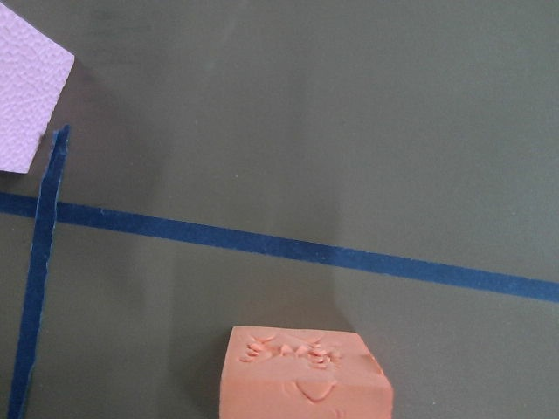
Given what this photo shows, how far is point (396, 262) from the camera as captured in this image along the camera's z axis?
20.2cm

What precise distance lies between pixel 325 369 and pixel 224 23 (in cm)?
16.2

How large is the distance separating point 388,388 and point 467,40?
16.6 cm

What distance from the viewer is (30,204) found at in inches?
7.63

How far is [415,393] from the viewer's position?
0.204 metres

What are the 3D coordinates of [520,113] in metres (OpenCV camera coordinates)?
(0.120, -0.049, 0.201)

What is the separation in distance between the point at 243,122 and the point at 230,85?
19mm

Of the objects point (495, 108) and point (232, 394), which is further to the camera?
point (495, 108)

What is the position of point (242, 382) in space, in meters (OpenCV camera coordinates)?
(-0.013, 0.060, 0.141)

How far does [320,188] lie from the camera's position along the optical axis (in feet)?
0.653

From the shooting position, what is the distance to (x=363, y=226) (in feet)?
0.658

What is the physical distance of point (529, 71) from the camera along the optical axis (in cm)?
20.0

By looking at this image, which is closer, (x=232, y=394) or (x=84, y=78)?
(x=232, y=394)

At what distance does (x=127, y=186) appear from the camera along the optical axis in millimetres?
196

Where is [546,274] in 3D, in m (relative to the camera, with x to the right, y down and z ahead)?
(0.135, 0.032, 0.205)

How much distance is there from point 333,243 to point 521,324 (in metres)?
0.105

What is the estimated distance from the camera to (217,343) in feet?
0.656

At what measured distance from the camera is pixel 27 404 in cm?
19.7

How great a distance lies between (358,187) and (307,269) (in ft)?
0.156

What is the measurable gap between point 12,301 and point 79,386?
53mm
